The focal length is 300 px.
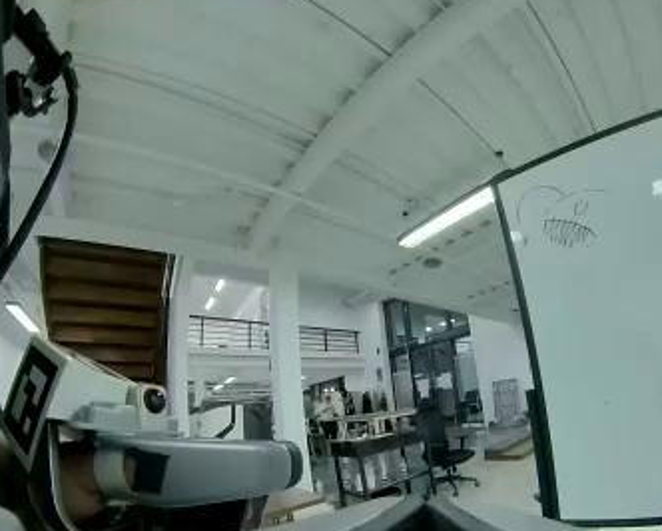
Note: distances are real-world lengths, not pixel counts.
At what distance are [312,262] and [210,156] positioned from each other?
4.956 ft

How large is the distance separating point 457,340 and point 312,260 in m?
2.713

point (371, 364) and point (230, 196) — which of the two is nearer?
point (230, 196)

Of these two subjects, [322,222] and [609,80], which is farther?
[322,222]

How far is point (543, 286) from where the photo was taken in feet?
1.824

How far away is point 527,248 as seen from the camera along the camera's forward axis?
614mm

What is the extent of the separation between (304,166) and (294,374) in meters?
1.735

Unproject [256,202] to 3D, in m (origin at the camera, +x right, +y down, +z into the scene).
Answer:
(-0.633, -0.531, 2.696)

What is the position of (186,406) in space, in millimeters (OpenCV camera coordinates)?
(-1270, 1091, 2378)

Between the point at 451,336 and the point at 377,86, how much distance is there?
394.0 centimetres

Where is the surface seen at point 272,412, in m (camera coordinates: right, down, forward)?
(-0.646, 1.403, 2.834)

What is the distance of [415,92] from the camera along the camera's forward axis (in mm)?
1729

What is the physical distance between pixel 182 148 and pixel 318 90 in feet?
3.242

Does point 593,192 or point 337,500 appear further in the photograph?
point 337,500

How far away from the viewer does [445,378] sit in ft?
14.257

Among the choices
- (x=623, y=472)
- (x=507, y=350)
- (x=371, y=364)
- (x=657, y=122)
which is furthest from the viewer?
(x=371, y=364)

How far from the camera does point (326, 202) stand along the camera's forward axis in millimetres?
2706

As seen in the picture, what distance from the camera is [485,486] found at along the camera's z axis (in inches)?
96.17

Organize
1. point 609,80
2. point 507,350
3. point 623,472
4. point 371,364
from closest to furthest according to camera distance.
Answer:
1. point 623,472
2. point 609,80
3. point 507,350
4. point 371,364

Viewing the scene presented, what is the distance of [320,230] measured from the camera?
3077mm

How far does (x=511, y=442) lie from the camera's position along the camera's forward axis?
11.984 ft

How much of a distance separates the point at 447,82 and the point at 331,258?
7.256 feet

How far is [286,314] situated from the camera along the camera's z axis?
115.81 inches
